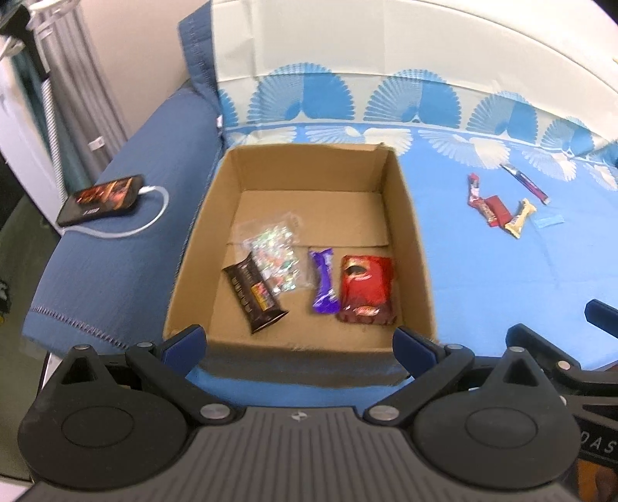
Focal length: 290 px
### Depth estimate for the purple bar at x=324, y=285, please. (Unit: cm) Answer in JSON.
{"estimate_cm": 36.7}

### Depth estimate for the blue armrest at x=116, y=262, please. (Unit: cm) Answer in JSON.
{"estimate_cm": 31.4}

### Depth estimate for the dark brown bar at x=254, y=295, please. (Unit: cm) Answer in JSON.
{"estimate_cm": 37.7}

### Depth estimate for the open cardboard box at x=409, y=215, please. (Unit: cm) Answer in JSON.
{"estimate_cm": 35.6}

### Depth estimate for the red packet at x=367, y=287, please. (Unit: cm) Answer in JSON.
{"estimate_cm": 38.6}

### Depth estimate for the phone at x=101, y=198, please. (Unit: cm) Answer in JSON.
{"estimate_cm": 34.8}

